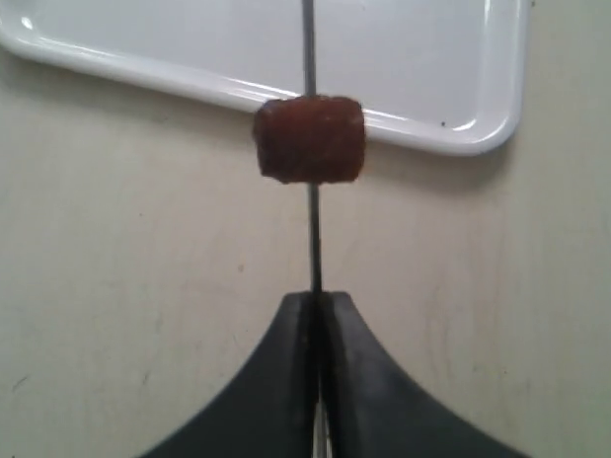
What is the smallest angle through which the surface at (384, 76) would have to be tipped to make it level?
0°
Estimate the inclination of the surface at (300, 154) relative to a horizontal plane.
24°
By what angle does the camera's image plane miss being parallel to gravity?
72°
